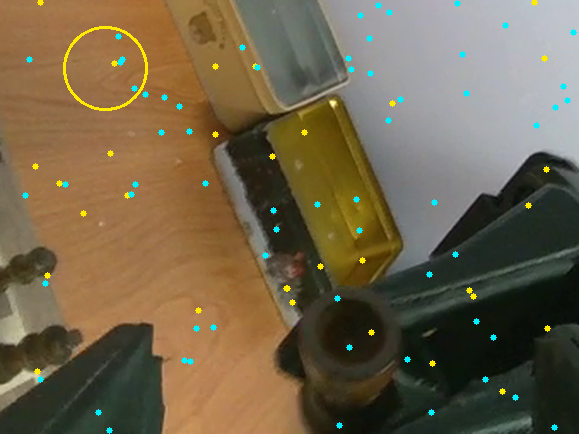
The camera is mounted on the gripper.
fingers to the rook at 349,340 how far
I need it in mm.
Approx. 9 millimetres.
